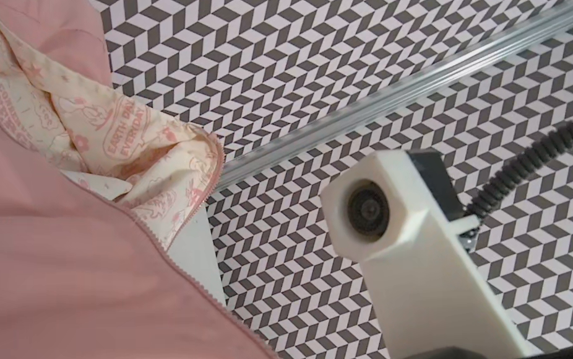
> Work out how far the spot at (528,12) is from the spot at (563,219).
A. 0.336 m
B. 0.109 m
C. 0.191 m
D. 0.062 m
A. 0.336 m
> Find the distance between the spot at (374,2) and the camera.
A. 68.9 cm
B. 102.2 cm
A. 68.9 cm
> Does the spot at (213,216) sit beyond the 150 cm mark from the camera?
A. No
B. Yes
A. No
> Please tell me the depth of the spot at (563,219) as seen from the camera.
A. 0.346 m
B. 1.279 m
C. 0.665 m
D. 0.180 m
C. 0.665 m
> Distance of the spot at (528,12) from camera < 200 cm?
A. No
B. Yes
B. Yes
